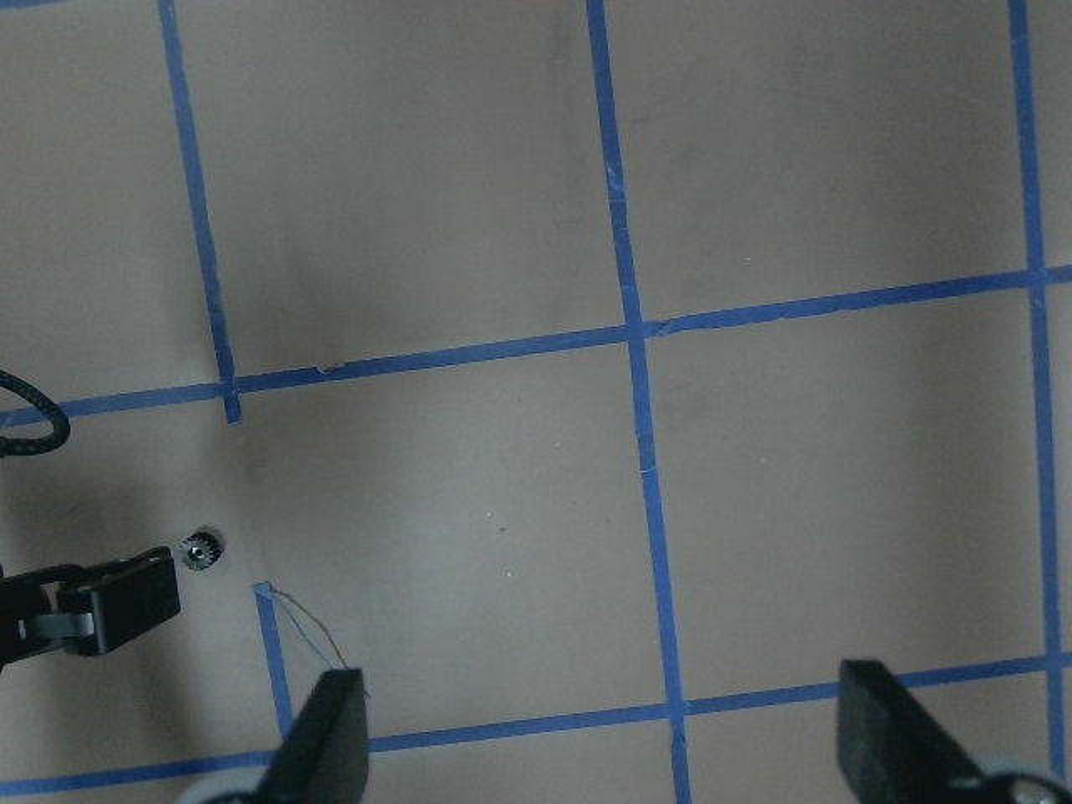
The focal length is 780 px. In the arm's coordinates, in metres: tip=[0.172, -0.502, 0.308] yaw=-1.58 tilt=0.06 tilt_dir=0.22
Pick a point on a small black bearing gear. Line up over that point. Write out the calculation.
Small black bearing gear: at (203, 548)
Spot straight below the gripper: (568, 470)
Gap right in the picture: about -0.223 m
Gap up in the picture: about -0.043 m
Picture right, in the arm's axes = (cos(yaw), sin(yaw)) = (cos(-1.58), sin(-1.58)) = (-0.009, -1.000)
Picture up, in the arm's axes = (-sin(yaw), cos(yaw)) = (1.000, -0.009)
Move = gap right * picture right + gap up * picture up = -0.223 * (-0.009, -1.000) + (-0.043) * (1.000, -0.009) = (-0.041, 0.223) m
Target = tip + move = (0.172, -0.502) + (-0.041, 0.223) = (0.131, -0.279) m
Length of the move = sqrt((-0.041)^2 + 0.223^2) = 0.227 m
Lined up to begin with (within 0.02 m)? 0.227 >= 0.02, so no
